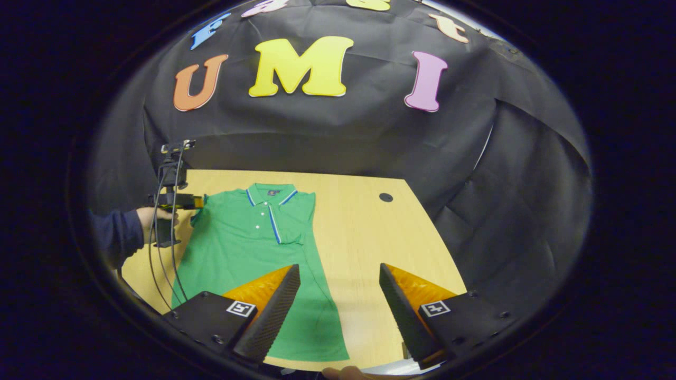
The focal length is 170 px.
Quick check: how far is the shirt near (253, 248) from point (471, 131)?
39.0 inches

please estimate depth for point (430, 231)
19.0 inches

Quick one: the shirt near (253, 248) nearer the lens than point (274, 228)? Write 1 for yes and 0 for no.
1

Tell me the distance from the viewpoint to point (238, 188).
21.7 inches

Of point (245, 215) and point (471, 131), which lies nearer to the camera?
point (245, 215)

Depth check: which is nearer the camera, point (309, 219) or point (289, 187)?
point (309, 219)

